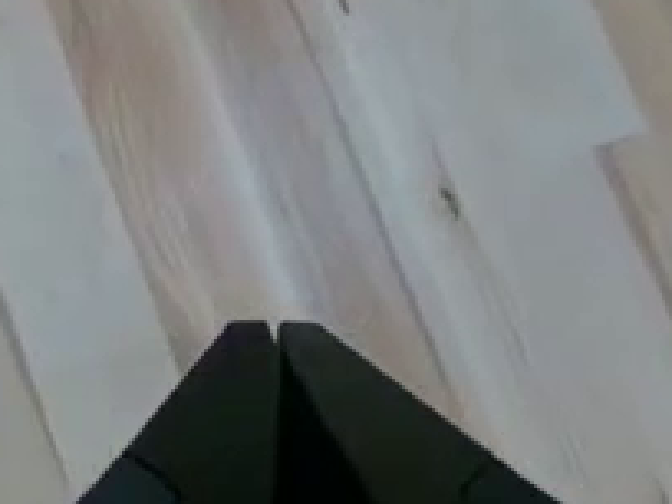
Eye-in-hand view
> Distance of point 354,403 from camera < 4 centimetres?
no
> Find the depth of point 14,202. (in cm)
Approximately 33.0 centimetres.
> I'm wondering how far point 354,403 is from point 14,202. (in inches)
I get 10.5 inches.
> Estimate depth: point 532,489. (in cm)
Depth: 7.4 centimetres.
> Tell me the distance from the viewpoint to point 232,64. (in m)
Roughly 0.349 metres from the viewpoint.
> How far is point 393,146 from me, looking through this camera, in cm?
It's about 35.6 centimetres away.
